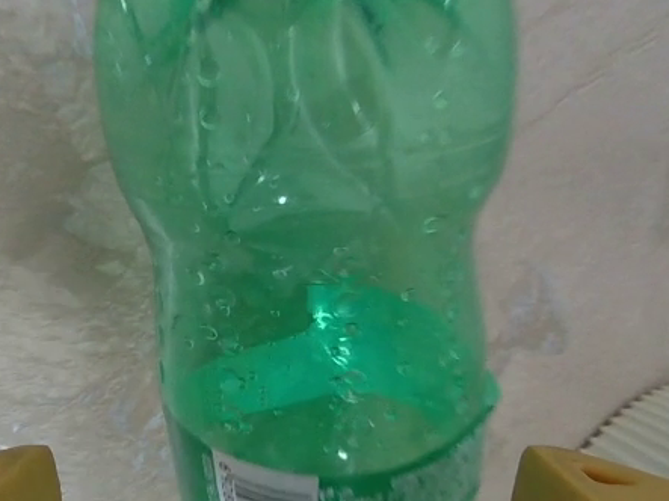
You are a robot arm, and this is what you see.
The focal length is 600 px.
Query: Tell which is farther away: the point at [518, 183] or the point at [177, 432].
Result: The point at [518, 183]
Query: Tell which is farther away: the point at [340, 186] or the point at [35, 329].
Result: The point at [35, 329]
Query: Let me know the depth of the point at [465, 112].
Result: 8.0 centimetres
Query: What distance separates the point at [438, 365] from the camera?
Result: 9.4 centimetres
